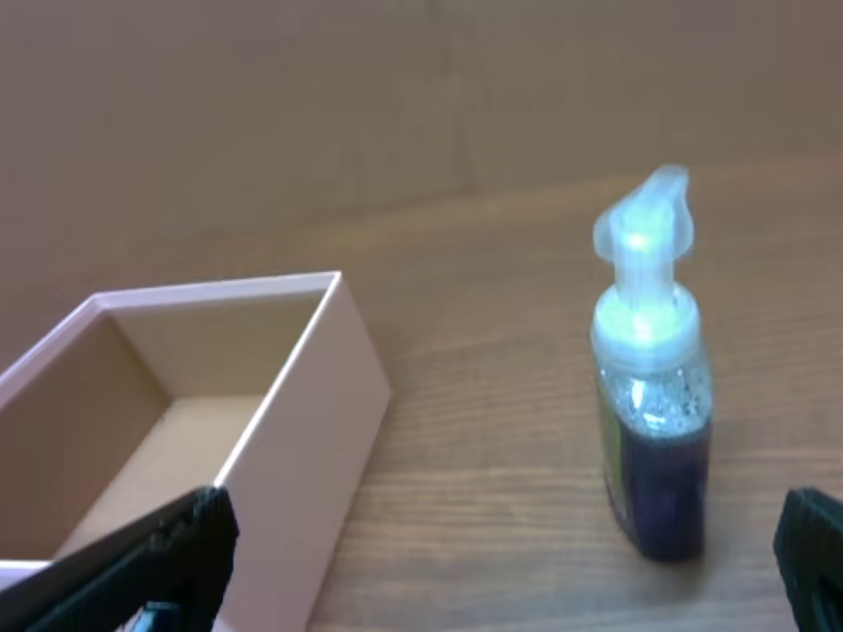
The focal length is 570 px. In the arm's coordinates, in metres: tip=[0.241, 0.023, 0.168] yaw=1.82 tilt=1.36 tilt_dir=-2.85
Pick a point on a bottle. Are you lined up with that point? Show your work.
Bottle: pixel (648, 351)
Going straight down, the gripper lands: below the picture
Gap right in the picture ~ 0.045 m
Gap up in the picture ~ 0.108 m
Picture right, in the arm's axes = (cos(yaw), sin(yaw)) = (cos(1.82), sin(1.82)) = (-0.247, 0.969)
Picture up, in the arm's axes = (-sin(yaw), cos(yaw)) = (-0.969, -0.247)
Move = gap right * picture right + gap up * picture up = 0.045 * (-0.247, 0.969) + 0.108 * (-0.969, -0.247) = (-0.116, 0.017) m
Target = tip + move = (0.241, 0.023) + (-0.116, 0.017) = (0.125, 0.040) m
Length of the move = sqrt((-0.116)**2 + 0.017**2) = 0.117 m
Lined up (within 0.02 m)? 0.117 >= 0.02, so no
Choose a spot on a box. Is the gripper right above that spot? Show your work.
Box: pixel (208, 383)
Going straight down, the gripper lands: below the picture
Gap right in the picture ~ -0.253 m
Gap up in the picture ~ 0.253 m
Picture right, in the arm's axes = (cos(yaw), sin(yaw)) = (cos(1.82), sin(1.82)) = (-0.247, 0.969)
Picture up, in the arm's axes = (-sin(yaw), cos(yaw)) = (-0.969, -0.247)
Move = gap right * picture right + gap up * picture up = -0.253 * (-0.247, 0.969) + 0.253 * (-0.969, -0.247) = (-0.183, -0.308) m
Target = tip + move = (0.241, 0.023) + (-0.183, -0.308) = (0.058, -0.285) m
Length of the move = sqrt((-0.183)**2 + (-0.308)**2) = 0.358 m
Lined up (within 0.02 m)? 0.358 >= 0.02, so no
